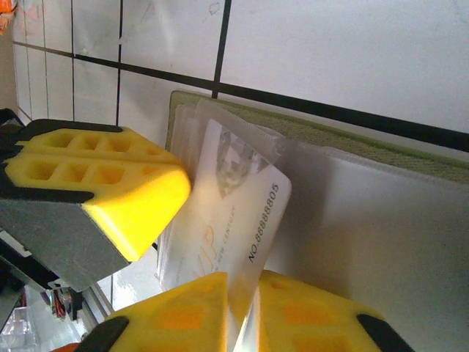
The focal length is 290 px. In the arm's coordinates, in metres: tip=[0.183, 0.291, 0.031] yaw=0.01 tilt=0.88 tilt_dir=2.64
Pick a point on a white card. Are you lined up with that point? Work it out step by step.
White card: at (248, 198)
Going straight down, the gripper lands at: (240, 285)
Error right in the image ≈ 0.001 m
Error up in the image ≈ 0.028 m
Image right, in the arm's axes = (cos(yaw), sin(yaw)) = (cos(0.01), sin(0.01)) = (1.000, 0.010)
Image up, in the arm's axes = (-sin(yaw), cos(yaw)) = (-0.010, 1.000)
Move = error right × image right + error up × image up = 0.001 × (1.000, 0.010) + 0.028 × (-0.010, 1.000) = (0.001, 0.028) m
New position = tip + move = (0.183, 0.291) + (0.001, 0.028) = (0.184, 0.319) m
Distance to move = √(0.001² + 0.028²) = 0.028 m
Lined up (within 0.02 m)? 0.028 ≥ 0.02, so no
